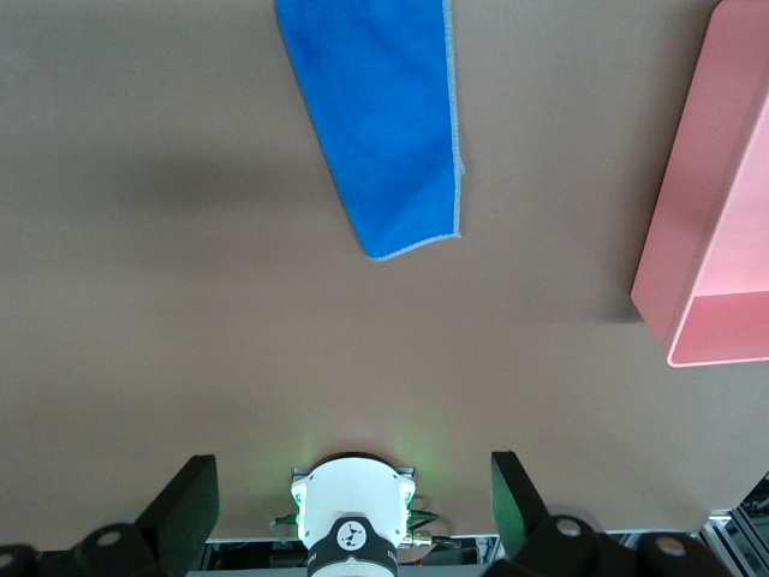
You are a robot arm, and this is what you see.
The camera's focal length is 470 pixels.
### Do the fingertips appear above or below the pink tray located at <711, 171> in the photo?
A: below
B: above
A: below

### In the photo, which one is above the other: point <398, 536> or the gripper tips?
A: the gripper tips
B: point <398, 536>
A: the gripper tips

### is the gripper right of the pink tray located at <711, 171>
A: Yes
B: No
B: No

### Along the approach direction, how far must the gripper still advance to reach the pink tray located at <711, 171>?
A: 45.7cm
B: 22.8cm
B: 22.8cm

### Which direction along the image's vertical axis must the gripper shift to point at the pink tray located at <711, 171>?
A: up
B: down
A: up

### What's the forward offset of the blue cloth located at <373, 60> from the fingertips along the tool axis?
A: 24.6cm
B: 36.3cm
A: 24.6cm

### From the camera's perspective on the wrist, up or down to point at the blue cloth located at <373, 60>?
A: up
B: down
A: up

